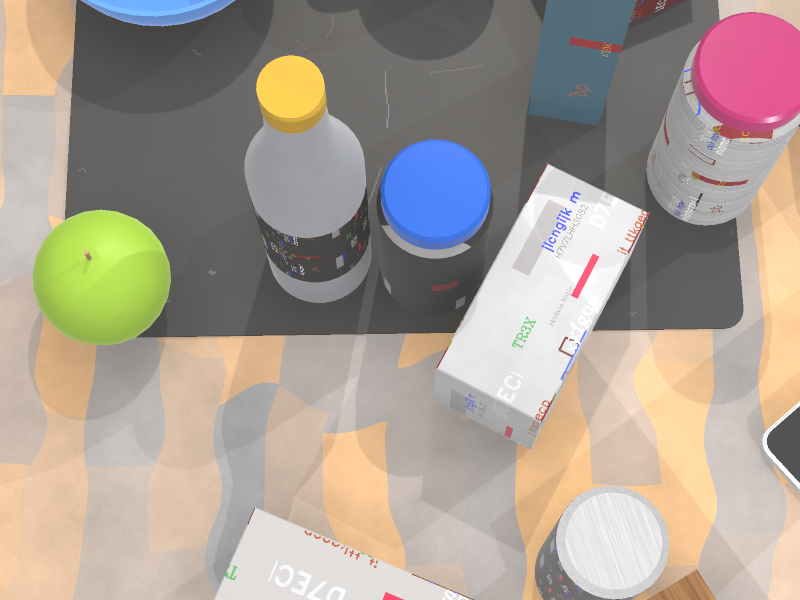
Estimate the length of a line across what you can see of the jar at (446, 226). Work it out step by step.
Physical size ≈ 5.7 cm
Edges: (378, 226), (490, 226)
Size in pixels = 490 - 378 = 112 px
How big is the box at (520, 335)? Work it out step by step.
Physical size ≈ 14.4 cm
Edges: (477, 421), (597, 188)
Size in pixels = √((597 - 477)² + (421 - 188)²) = 262 px
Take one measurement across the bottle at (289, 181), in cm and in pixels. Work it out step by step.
Physical size ≈ 5.8 cm
Edges: (249, 190), (364, 167)
Size in pixels = √((364 - 249)² + (190 - 167)²) = 117 px
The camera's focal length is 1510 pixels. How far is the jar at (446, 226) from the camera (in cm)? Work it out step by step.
Depth = focal length × physical size / size in pixels = 1510 × 5.7 / 112 = 76.8 cm
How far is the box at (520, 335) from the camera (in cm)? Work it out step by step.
Depth = focal length × physical size / size in pixels = 1510 × 14.4 / 262 = 83.0 cm
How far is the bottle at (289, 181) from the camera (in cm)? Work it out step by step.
Depth = focal length × physical size / size in pixels = 1510 × 5.8 / 117 = 74.9 cm
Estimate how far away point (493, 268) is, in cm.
80.2
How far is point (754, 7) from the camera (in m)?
0.929
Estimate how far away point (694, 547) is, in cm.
83.4
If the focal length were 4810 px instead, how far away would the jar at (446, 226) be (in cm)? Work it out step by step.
Depth = focal length × physical size / size in pixels = 4810 × 5.7 / 112 = 244.8 cm
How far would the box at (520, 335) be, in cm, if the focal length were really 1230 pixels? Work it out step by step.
Depth = focal length × physical size / size in pixels = 1230 × 14.4 / 262 = 67.6 cm
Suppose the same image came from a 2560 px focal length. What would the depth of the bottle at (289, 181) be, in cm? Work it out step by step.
Depth = focal length × physical size / size in pixels = 2560 × 5.8 / 117 = 126.9 cm
